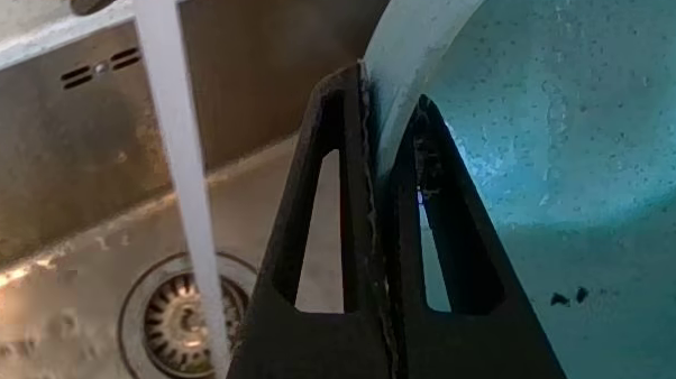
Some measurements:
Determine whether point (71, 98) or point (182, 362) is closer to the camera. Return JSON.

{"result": "point (71, 98)"}

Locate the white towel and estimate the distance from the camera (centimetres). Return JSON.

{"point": null, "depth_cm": null}

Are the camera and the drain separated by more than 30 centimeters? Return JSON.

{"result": true}

